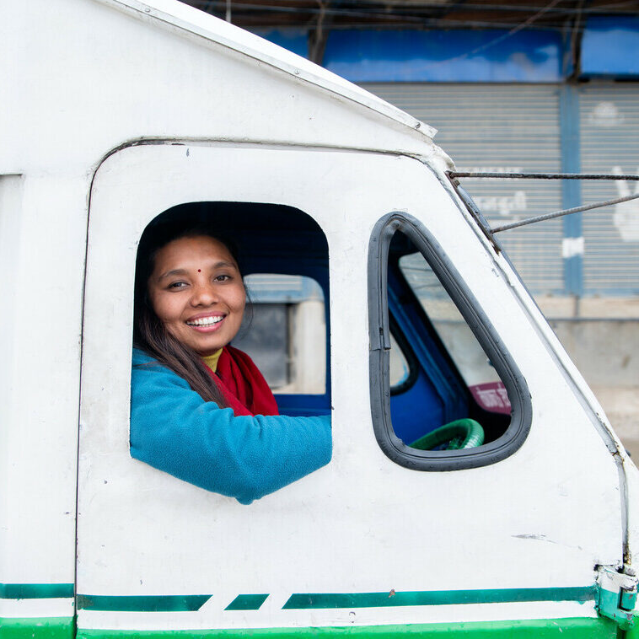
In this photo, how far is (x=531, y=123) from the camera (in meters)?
8.28

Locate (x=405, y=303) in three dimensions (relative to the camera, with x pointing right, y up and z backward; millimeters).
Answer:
(366, 67, -2653)

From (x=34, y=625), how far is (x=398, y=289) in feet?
6.02

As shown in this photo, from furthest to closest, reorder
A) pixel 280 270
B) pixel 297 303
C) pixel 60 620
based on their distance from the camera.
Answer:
1. pixel 297 303
2. pixel 280 270
3. pixel 60 620

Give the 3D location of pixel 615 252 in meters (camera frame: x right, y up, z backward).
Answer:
(3.92, 0.89, -8.20)

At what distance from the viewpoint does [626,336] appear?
7.89 meters

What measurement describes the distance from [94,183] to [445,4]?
303 inches

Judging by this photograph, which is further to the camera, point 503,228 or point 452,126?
point 452,126

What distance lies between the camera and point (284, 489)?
126 centimetres

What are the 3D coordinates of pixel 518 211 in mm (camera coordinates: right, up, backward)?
(2625, 1426, -8161)

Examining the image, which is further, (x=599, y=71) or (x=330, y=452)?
(x=599, y=71)

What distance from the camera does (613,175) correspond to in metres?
1.41

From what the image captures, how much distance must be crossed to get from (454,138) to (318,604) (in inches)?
311

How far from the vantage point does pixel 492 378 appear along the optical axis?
7.77 ft

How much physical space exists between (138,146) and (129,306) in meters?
0.33

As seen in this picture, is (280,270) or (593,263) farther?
(593,263)

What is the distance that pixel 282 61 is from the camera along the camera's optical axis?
1.28 m

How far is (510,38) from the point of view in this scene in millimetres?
8081

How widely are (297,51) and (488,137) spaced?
109 inches

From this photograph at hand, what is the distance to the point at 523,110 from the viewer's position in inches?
325

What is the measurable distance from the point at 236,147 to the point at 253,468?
0.66 metres

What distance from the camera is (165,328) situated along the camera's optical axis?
1545 millimetres

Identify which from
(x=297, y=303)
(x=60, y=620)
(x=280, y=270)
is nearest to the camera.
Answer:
(x=60, y=620)
